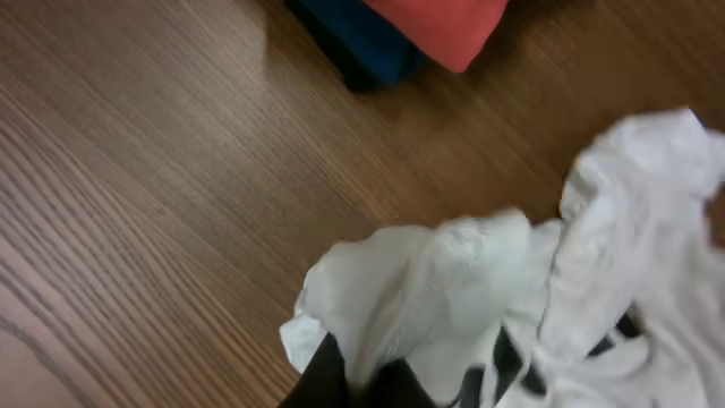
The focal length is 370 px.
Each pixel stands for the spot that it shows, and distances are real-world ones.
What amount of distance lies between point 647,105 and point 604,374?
0.234 meters

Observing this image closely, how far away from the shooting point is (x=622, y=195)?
308 millimetres

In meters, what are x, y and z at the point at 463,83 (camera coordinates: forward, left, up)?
(0.295, -0.081, 0.098)

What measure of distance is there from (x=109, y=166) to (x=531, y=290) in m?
0.334

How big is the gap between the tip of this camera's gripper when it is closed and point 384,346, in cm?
2.1

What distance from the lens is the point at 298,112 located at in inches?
10.87

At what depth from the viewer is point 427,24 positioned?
0.655ft

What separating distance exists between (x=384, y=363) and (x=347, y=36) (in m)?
0.203

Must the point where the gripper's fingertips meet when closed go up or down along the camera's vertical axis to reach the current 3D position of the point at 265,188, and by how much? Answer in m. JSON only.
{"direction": "up", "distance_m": 0.046}

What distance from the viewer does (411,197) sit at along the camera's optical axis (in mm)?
286

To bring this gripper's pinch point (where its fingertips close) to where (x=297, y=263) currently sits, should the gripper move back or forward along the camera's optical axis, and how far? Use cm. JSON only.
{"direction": "forward", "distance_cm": 17.8}

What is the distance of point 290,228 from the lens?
0.273m

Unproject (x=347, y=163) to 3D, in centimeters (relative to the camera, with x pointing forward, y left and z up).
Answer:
(28.0, 1.2, 3.1)

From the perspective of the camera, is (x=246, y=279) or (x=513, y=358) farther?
(x=513, y=358)

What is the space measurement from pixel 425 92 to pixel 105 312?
284mm

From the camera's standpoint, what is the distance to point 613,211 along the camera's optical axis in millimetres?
307

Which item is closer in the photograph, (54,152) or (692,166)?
(54,152)

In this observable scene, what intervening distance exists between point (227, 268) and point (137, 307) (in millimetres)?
67

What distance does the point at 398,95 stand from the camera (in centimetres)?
28.7

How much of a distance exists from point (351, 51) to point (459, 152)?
11.7cm

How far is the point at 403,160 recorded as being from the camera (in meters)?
0.286

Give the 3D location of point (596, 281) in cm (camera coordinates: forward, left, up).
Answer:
(30.8, -19.8, -6.5)

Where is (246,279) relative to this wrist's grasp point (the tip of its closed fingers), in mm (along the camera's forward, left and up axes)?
(173, 84, -21)

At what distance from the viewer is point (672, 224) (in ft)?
1.041

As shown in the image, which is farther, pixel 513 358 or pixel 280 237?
pixel 513 358
